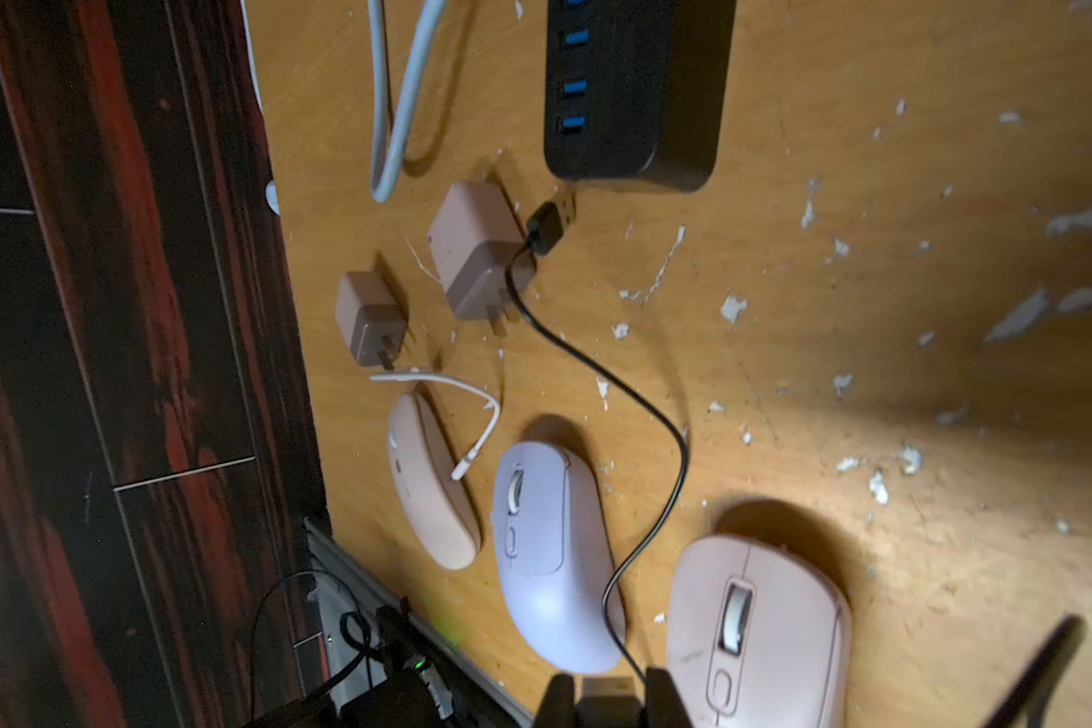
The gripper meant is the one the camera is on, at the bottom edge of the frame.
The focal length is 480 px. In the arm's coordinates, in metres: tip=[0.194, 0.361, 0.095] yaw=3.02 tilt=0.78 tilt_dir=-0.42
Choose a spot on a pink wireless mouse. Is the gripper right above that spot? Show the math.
Pink wireless mouse: at (759, 690)
Where the gripper would land: (781, 558)
Offset right in the picture ≈ 0.002 m
Offset up in the picture ≈ -0.034 m
Picture right, in the arm's axes = (cos(yaw), sin(yaw)) = (cos(3.02), sin(3.02)) = (-0.993, 0.121)
Picture up, in the arm's axes = (-sin(yaw), cos(yaw)) = (-0.121, -0.993)
Move = offset right * picture right + offset up * picture up = 0.002 * (-0.993, 0.121) + (-0.034) * (-0.121, -0.993) = (0.002, 0.034) m
New position = tip + move = (0.194, 0.361) + (0.002, 0.034) = (0.196, 0.395) m
Length of the move = sqrt(0.002^2 + 0.034^2) = 0.034 m
Lined up (within 0.02 m)? 0.034 >= 0.02, so no
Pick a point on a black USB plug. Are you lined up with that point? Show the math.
Black USB plug: at (604, 712)
Where the gripper would land: (781, 558)
Offset right in the picture ≈ 0.002 m
Offset up in the picture ≈ 0.004 m
Picture right, in the arm's axes = (cos(yaw), sin(yaw)) = (cos(3.02), sin(3.02)) = (-0.993, 0.121)
Picture up, in the arm's axes = (-sin(yaw), cos(yaw)) = (-0.121, -0.993)
Move = offset right * picture right + offset up * picture up = 0.002 * (-0.993, 0.121) + 0.004 * (-0.121, -0.993) = (-0.002, -0.004) m
New position = tip + move = (0.194, 0.361) + (-0.002, -0.004) = (0.192, 0.357) m
Length of the move = sqrt((-0.002)^2 + (-0.004)^2) = 0.004 m
Lined up (within 0.02 m)? 0.004 < 0.02, so yes
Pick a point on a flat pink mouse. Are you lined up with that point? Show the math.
Flat pink mouse: at (431, 488)
Where the gripper would land: (781, 558)
Offset right in the picture ≈ -0.208 m
Offset up in the picture ≈ -0.036 m (measured parallel to the ground, though from here the point appears above the landing spot)
Picture right, in the arm's axes = (cos(yaw), sin(yaw)) = (cos(3.02), sin(3.02)) = (-0.993, 0.121)
Picture up, in the arm's axes = (-sin(yaw), cos(yaw)) = (-0.121, -0.993)
Move = offset right * picture right + offset up * picture up = -0.208 * (-0.993, 0.121) + (-0.036) * (-0.121, -0.993) = (0.211, 0.011) m
New position = tip + move = (0.194, 0.361) + (0.211, 0.011) = (0.405, 0.372) m
Length of the move = sqrt(0.211^2 + 0.011^2) = 0.211 m
Lined up (within 0.02 m)? 0.211 >= 0.02, so no
